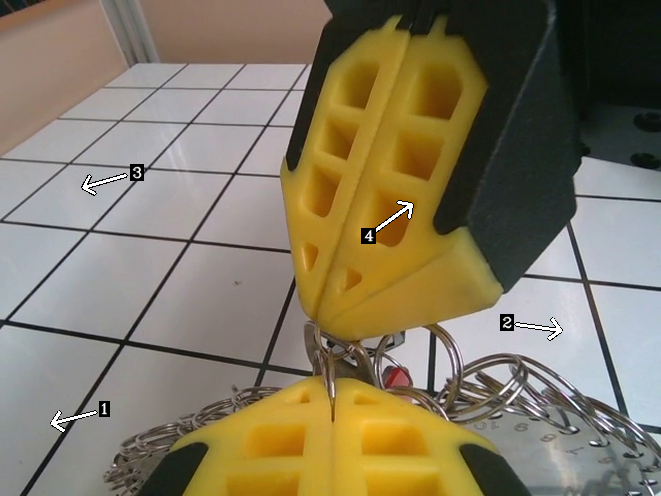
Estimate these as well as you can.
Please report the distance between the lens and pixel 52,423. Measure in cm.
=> 23.6 cm
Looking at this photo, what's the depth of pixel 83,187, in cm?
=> 41.3 cm
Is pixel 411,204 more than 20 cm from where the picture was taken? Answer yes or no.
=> No
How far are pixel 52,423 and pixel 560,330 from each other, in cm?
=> 31.0 cm
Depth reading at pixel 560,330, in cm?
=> 25.4 cm
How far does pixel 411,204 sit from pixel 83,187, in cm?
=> 43.3 cm
